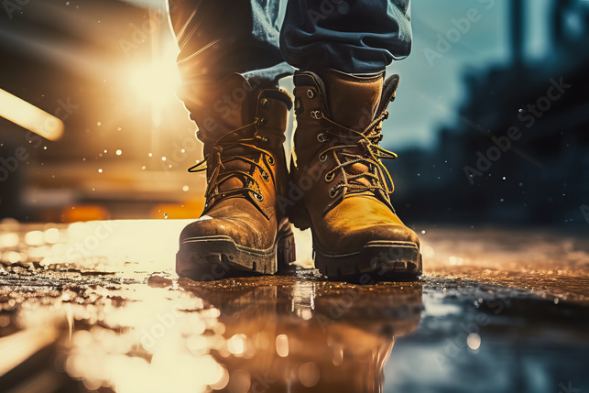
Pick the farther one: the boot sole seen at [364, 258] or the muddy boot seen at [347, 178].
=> the muddy boot
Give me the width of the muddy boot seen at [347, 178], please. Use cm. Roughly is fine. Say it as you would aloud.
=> twelve centimetres
